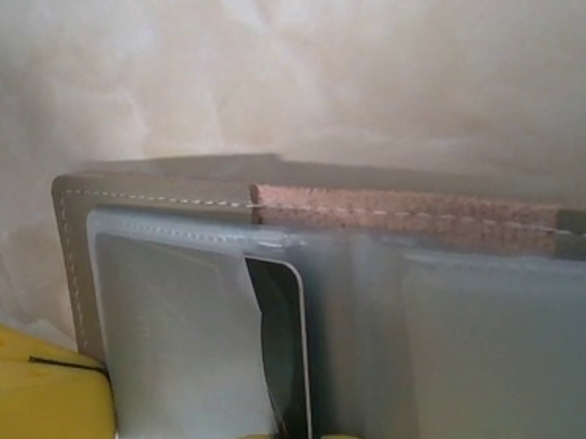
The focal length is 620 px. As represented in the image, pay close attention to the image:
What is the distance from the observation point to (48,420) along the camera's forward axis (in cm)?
11.3

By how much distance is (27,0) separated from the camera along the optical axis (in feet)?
0.415

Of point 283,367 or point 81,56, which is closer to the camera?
point 283,367

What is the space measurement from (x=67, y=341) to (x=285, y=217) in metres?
0.078

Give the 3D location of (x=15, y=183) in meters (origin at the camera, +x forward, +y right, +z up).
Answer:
(0.145, -0.065, 0.008)

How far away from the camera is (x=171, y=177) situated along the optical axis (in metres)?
0.110

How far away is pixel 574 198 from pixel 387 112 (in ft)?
0.084

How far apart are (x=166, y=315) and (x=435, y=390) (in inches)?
2.13

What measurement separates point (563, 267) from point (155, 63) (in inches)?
2.88

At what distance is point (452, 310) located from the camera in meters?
0.078

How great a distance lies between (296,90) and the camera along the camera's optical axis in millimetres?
90

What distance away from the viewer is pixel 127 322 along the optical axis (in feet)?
0.410

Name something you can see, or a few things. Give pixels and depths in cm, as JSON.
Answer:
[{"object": "dark-striped credit card", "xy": [283, 351], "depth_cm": 9.6}]

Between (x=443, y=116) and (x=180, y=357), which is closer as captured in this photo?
(x=443, y=116)

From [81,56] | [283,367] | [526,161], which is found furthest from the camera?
[81,56]

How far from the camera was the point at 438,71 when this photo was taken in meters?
0.076

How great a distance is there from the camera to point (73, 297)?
5.47 inches

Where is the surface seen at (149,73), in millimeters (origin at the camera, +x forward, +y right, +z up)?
(109, -25, 25)
